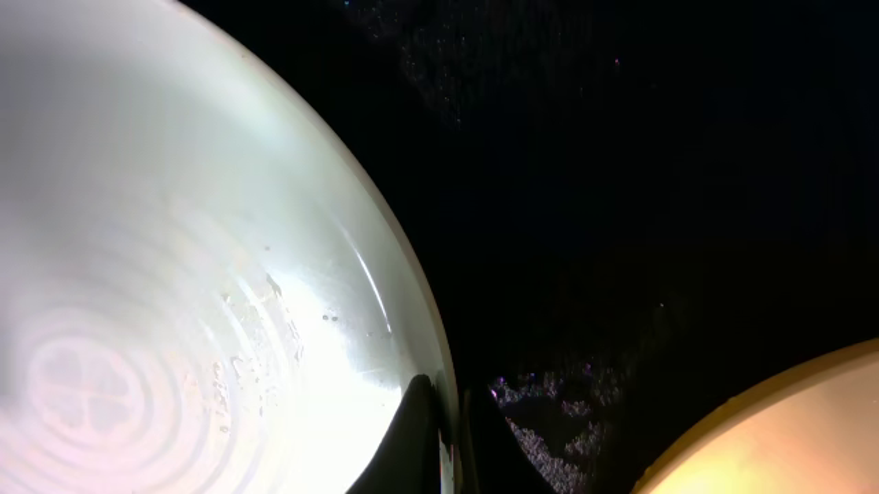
am i left of the plate seen at (180, 275)
Format: JSON
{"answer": false}
How big a vertical shift, in the gripper frame, aims the gripper at the plate seen at (180, 275)? Give it in cm. Format: JSON Count up as positive.
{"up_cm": 2.4}
